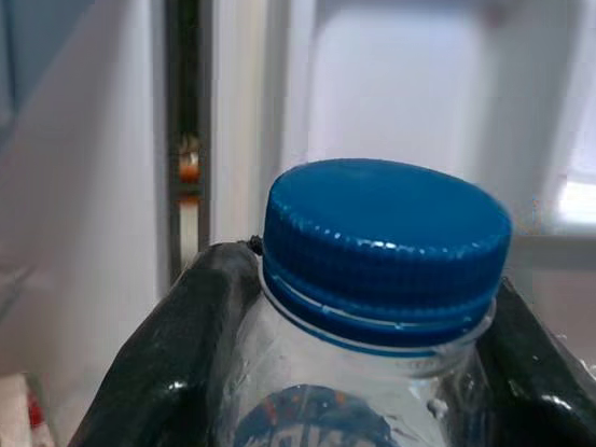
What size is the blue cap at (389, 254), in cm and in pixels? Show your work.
Physical span ≈ 3.4 cm
Edge pixels: (264, 230), (499, 276)
Apparent span = √((499 - 264)² + (276 - 230)²) = 239 px
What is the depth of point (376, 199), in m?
0.065
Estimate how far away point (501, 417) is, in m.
0.062
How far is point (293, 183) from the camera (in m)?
0.069
